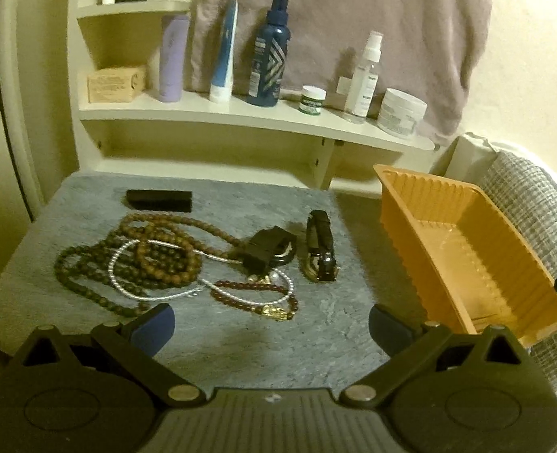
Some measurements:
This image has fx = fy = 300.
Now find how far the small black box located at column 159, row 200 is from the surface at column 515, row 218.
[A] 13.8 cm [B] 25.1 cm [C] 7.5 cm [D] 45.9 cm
[D]
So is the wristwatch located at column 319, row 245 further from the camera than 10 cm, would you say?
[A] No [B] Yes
[B]
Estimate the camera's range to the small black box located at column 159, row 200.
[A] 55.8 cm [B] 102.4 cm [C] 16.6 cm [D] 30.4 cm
[D]
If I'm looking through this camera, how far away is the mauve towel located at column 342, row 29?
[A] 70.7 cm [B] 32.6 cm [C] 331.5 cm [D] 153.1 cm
[B]
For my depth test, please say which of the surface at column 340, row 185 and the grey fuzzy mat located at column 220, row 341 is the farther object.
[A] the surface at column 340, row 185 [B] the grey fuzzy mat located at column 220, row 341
[A]
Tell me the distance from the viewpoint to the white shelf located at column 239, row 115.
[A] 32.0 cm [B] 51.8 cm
[A]
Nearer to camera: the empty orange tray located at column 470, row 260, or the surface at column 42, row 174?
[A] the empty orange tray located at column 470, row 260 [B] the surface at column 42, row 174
[A]
